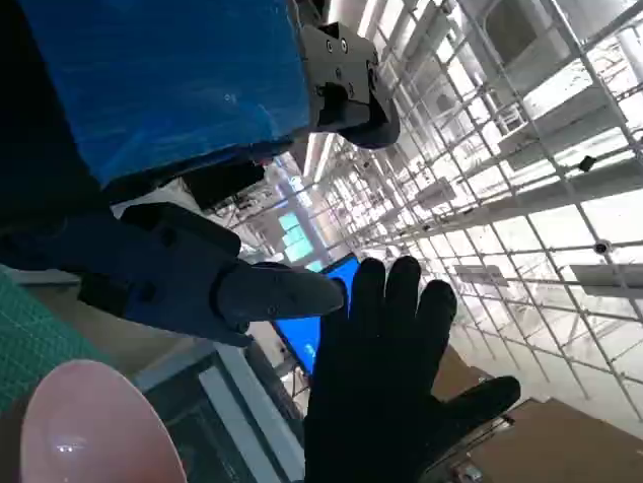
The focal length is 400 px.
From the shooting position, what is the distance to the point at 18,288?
1.454 feet

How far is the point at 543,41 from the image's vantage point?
2.594 meters

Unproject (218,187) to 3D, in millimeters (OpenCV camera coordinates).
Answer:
(-464, -244, 1788)

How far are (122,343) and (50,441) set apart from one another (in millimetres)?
1551

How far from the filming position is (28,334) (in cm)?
42.1

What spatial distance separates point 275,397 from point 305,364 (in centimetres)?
12.7

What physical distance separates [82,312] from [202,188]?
0.694 metres

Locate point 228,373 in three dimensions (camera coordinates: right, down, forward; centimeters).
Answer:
(-25.9, 36.9, 110.2)

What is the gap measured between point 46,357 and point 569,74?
3.100 m

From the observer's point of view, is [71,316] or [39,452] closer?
[39,452]

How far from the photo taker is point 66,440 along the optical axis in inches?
12.08

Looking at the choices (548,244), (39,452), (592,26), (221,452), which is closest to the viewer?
(39,452)

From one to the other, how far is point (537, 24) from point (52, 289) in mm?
3076

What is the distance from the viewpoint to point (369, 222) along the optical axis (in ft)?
20.322

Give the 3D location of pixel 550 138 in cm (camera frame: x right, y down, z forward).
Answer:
(172.3, -77.6, 298.7)

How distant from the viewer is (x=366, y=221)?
618.2 centimetres

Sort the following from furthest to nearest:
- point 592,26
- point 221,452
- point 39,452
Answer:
point 592,26 > point 221,452 > point 39,452

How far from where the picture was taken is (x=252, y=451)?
1.086m

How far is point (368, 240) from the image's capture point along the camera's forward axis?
636.4cm

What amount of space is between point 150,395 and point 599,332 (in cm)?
393.1

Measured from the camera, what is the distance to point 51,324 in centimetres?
46.5

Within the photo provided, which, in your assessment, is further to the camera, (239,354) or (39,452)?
(239,354)
